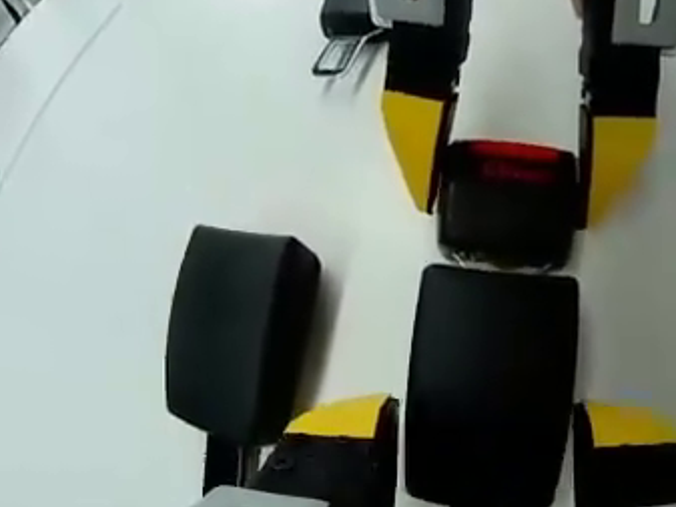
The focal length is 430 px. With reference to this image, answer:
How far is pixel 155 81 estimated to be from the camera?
27.2 centimetres

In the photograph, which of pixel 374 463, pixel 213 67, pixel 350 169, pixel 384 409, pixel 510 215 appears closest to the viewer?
pixel 374 463

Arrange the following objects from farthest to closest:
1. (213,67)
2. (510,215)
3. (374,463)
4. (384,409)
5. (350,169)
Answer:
(213,67), (350,169), (510,215), (384,409), (374,463)

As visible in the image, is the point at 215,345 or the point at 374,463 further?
the point at 215,345

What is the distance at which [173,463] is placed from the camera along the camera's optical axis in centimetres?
16.2

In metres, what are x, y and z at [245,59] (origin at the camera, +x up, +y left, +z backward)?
(0.118, 0.066, -0.250)

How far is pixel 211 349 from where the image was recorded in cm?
14.6

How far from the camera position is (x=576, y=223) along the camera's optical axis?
143 millimetres

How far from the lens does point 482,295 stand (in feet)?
0.398

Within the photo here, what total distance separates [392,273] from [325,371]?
4.6 centimetres

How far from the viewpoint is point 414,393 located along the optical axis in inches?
4.64

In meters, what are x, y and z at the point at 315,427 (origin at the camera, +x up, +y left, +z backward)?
(-0.042, 0.008, -0.099)

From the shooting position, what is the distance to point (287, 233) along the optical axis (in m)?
0.188

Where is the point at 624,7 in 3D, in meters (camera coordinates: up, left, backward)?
(0.074, -0.080, -0.089)

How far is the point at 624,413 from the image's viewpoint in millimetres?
82

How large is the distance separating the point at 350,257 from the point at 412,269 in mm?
26

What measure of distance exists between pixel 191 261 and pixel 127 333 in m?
0.072

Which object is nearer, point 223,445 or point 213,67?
point 223,445

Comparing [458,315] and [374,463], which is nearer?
[374,463]

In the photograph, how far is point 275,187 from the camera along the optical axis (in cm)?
20.0

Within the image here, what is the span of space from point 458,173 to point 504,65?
0.305 ft

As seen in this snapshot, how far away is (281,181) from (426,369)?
0.117 meters

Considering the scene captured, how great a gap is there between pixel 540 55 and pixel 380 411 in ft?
0.641
